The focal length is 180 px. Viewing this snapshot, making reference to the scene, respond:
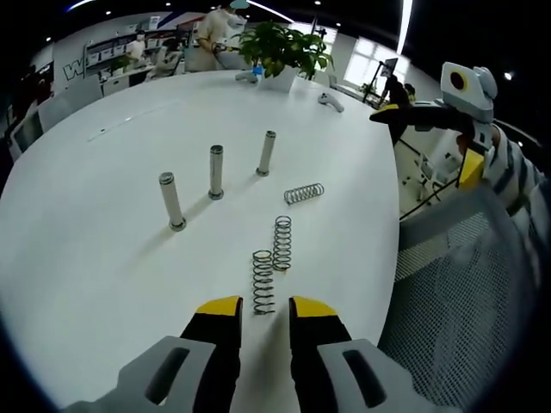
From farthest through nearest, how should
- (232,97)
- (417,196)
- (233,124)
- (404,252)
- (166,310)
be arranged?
(417,196)
(232,97)
(233,124)
(404,252)
(166,310)

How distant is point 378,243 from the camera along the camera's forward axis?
7.73 inches

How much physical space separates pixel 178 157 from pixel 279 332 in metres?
0.240

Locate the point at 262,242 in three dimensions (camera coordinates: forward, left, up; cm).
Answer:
(16.7, 0.8, -2.6)

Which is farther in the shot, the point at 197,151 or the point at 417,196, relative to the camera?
the point at 417,196

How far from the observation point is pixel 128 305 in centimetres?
9.9

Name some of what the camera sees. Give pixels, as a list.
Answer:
- potted plant (281, 46)

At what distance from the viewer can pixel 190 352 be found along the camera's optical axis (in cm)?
4.4

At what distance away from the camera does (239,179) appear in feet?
0.711

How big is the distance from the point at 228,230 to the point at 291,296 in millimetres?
83

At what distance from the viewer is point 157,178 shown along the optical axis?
191mm

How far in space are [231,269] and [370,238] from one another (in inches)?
6.55

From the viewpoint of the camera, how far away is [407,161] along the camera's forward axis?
297.3cm

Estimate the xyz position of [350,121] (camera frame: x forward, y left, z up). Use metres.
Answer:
(0.562, -0.296, 0.341)

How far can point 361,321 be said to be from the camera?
130mm

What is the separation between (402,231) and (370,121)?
727 millimetres

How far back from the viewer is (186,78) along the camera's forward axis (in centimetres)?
66.9

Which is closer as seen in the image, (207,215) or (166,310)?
(166,310)
